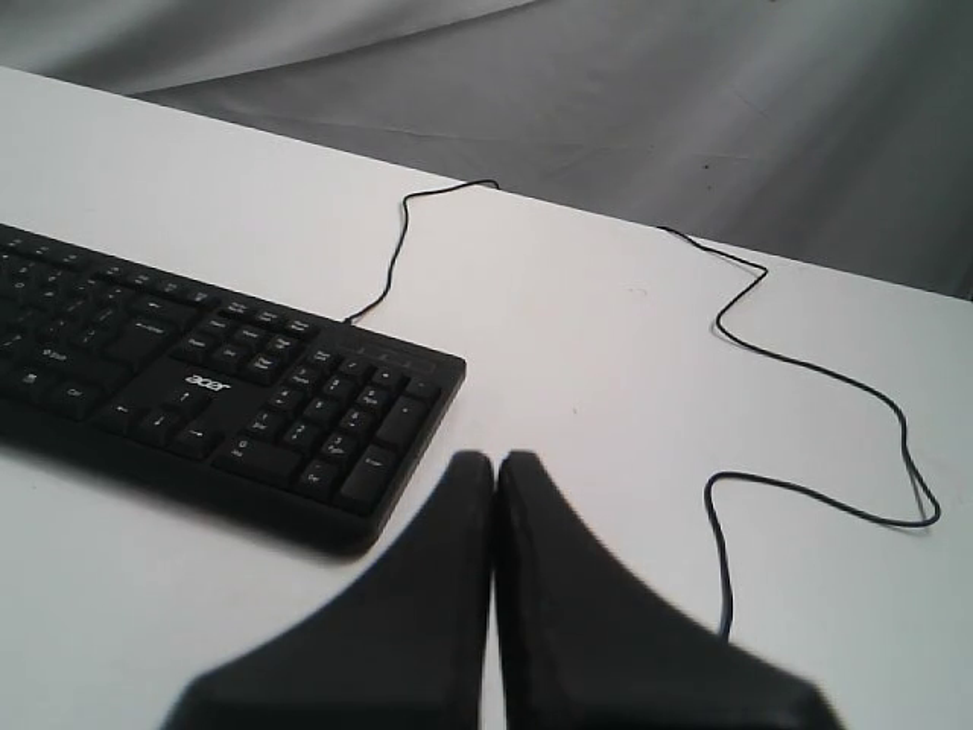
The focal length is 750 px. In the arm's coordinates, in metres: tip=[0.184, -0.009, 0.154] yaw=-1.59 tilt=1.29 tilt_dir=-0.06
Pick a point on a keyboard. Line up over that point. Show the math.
Keyboard: pixel (228, 390)
Going straight down, the gripper lands: below the picture
Error right in the picture ~ -0.105 m
Error up in the picture ~ 0.208 m
Picture right, in the arm's axes = (cos(yaw), sin(yaw)) = (cos(-1.59), sin(-1.59)) = (-0.019, -1.000)
Picture up, in the arm's axes = (-sin(yaw), cos(yaw)) = (1.000, -0.019)
Move = error right * picture right + error up * picture up = -0.105 * (-0.019, -1.000) + 0.208 * (1.000, -0.019) = (0.210, 0.101) m
New position = tip + move = (0.184, -0.009) + (0.210, 0.101) = (0.394, 0.092) m
Length of the move = sqrt(0.210**2 + 0.101**2) = 0.233 m
Lined up before moving (within 0.02 m)? 0.233 >= 0.02, so no
